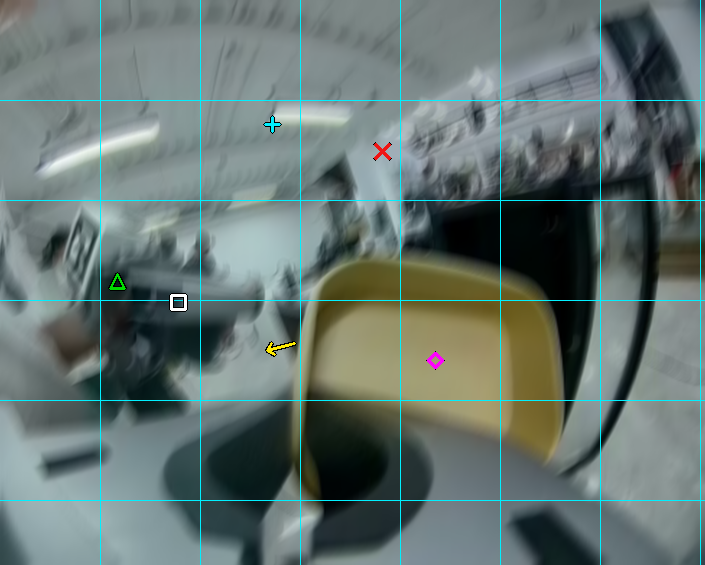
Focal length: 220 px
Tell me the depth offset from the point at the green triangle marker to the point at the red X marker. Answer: Around 12.1 ft
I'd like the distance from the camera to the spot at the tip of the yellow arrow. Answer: Around 7.7 ft
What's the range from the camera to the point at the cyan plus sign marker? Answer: Around 8.6 ft
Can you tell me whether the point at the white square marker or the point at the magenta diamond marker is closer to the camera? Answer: The point at the white square marker
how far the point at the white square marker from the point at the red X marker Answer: Around 14.8 ft
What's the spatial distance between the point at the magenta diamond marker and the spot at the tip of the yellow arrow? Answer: Around 8.3 ft
